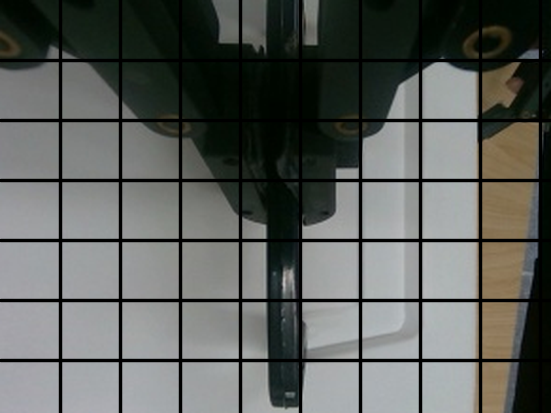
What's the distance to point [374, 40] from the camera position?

Approximately 5.2 cm.

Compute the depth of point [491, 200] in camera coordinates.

Looks like 39.5 cm.

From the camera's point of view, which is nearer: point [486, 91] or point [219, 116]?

I'd say point [219, 116].

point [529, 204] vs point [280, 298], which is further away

I think point [529, 204].

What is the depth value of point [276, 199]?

Its depth is about 9.1 cm.

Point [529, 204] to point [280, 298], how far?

About 42.7 cm.

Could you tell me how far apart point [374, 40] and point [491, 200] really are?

Approximately 40.0 cm.

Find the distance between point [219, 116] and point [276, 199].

My estimate is 2.3 cm.

